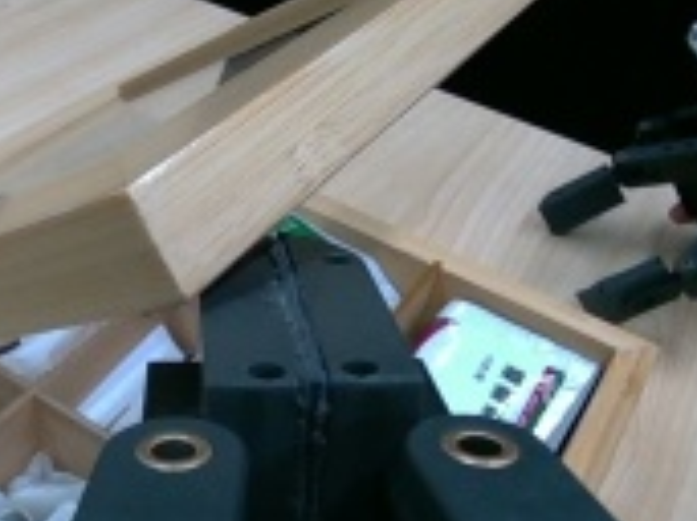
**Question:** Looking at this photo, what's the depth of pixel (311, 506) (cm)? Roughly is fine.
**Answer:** 9 centimeters.

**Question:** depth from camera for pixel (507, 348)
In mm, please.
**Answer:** 316 millimeters.

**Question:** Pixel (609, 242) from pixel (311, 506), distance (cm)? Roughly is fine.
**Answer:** 45 centimeters.

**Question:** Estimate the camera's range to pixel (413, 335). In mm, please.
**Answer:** 324 millimeters.

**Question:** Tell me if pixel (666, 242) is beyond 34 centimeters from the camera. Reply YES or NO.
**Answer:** YES.

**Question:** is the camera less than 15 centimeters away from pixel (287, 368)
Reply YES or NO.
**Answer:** YES.

